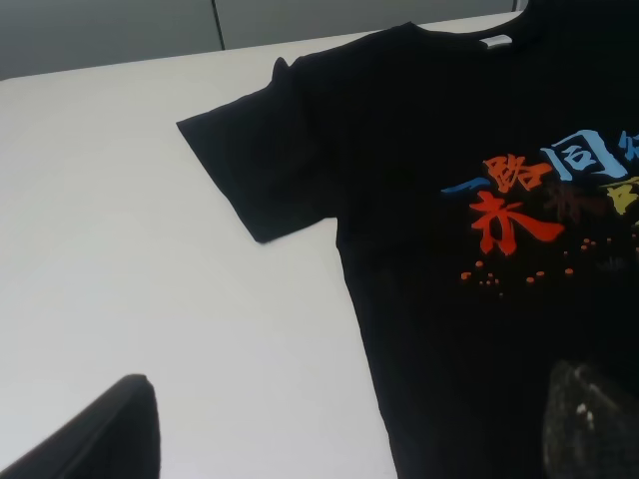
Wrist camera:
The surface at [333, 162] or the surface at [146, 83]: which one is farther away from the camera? The surface at [146, 83]
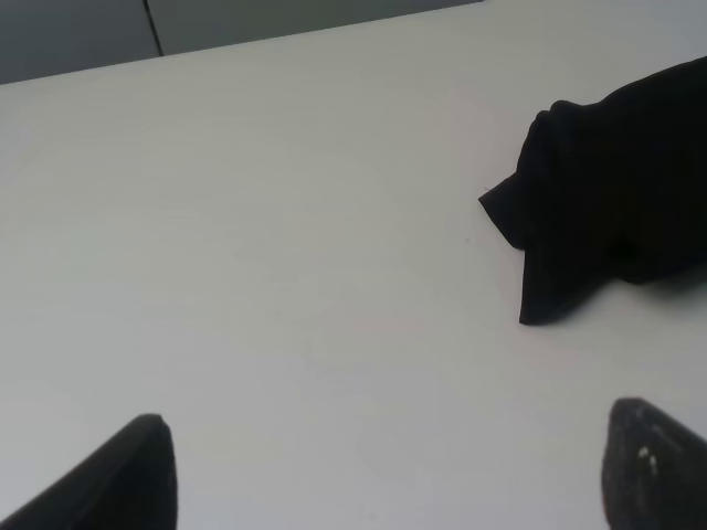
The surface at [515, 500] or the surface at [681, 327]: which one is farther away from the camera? The surface at [681, 327]
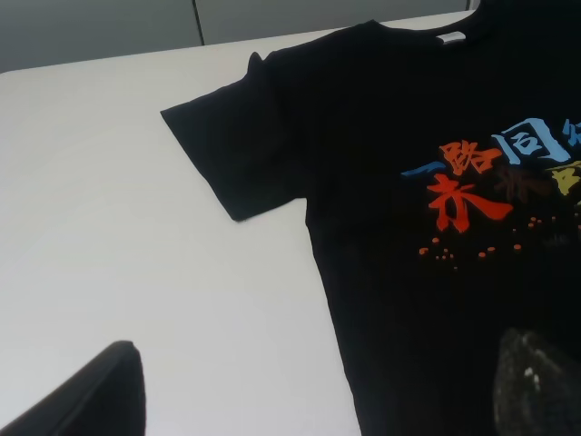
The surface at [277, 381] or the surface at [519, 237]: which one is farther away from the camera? The surface at [519, 237]
